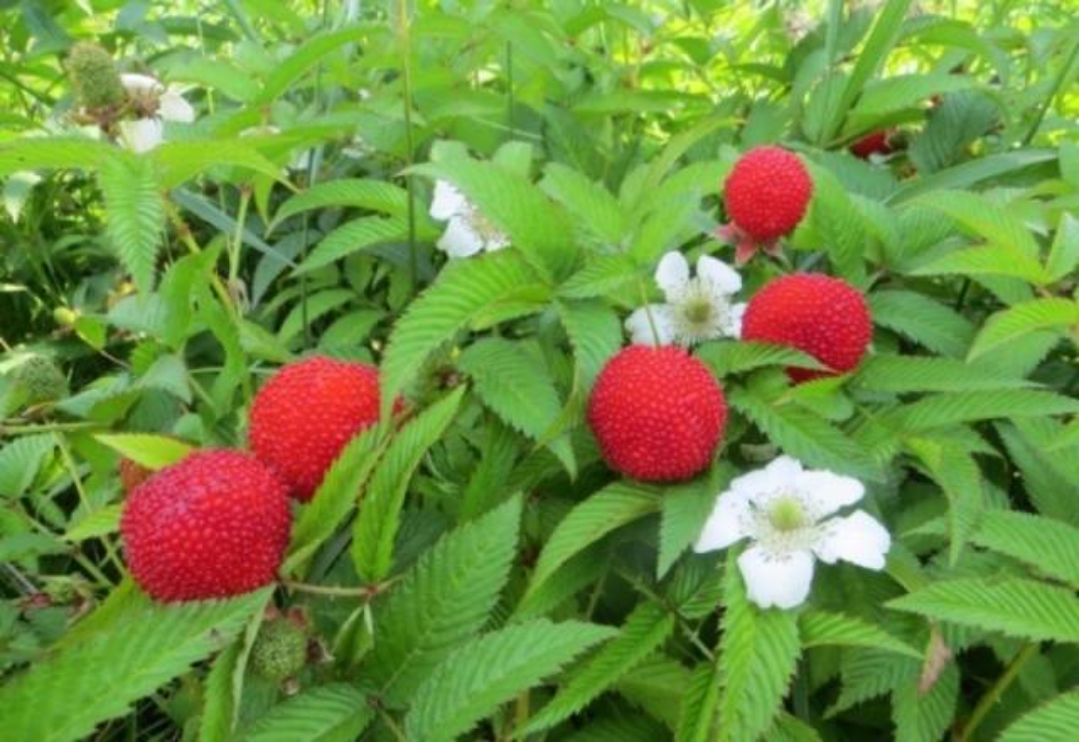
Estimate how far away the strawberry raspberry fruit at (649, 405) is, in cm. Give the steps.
Endpoints: (586, 416), (727, 416)
Real size ≈ 2.4 cm
Size in pixels = 727 - 586 = 141 px
Focal length ≈ 1230 px
Depth = focal length * real size / size in pixels = 1230 * 2.4 / 141 = 20.9 cm
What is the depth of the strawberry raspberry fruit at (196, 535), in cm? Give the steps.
Endpoints: (120, 525), (291, 525)
Real size ≈ 2.5 cm
Size in pixels = 291 - 120 = 171 px
Depth = focal length * real size / size in pixels = 1230 * 2.5 / 171 = 18.0 cm
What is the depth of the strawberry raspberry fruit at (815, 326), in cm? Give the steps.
Endpoints: (741, 326), (873, 326)
Real size ≈ 2.5 cm
Size in pixels = 873 - 741 = 132 px
Depth = focal length * real size / size in pixels = 1230 * 2.5 / 132 = 23.3 cm
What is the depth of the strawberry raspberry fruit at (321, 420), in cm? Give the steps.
Endpoints: (372, 365), (277, 475)
Real size ≈ 2.4 cm
Size in pixels = sqrt((372 - 277)^2 + (475 - 365)^2) = 145 px
Depth = focal length * real size / size in pixels = 1230 * 2.4 / 145 = 20.4 cm
